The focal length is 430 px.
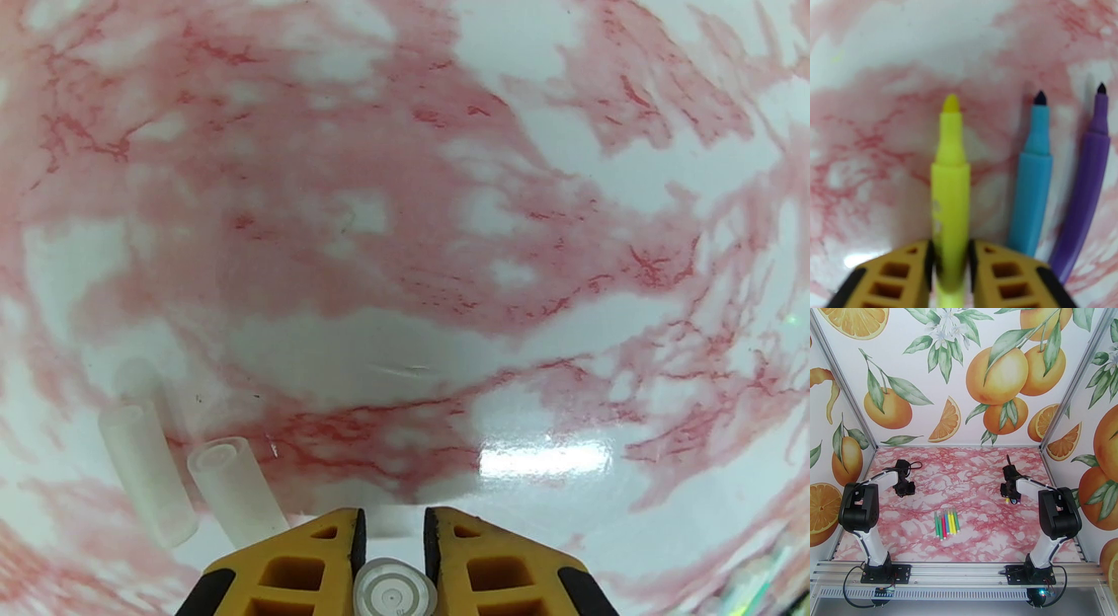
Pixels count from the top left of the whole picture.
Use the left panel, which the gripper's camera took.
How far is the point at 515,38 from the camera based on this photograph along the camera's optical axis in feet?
0.231

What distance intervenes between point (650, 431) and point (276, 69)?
0.409 feet

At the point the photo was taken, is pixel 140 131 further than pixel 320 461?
No

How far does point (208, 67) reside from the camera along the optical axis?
0.068 metres

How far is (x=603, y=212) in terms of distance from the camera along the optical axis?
0.081 meters

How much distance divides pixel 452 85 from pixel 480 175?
0.061 ft

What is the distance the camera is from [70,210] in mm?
72

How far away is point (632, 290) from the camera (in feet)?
0.285

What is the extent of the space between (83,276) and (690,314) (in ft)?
0.479

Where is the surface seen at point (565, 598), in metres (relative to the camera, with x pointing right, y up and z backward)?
(0.027, -0.045, -0.052)

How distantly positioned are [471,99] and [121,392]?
3.91 inches

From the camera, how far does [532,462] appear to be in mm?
97

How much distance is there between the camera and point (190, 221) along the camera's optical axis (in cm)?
7.6

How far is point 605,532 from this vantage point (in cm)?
10.8

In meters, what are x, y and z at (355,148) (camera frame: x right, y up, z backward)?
(-0.007, 0.030, -0.075)

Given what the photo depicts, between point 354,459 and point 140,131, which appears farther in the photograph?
point 354,459
